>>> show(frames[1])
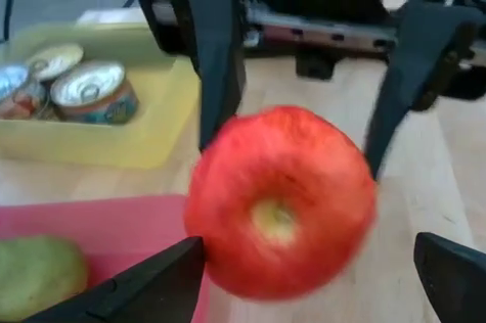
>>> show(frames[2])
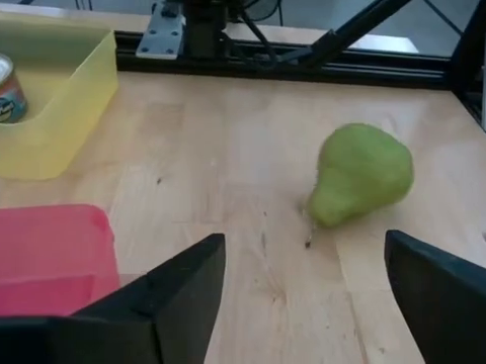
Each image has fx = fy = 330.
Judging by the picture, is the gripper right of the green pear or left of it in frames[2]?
left
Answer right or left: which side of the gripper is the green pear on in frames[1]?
left
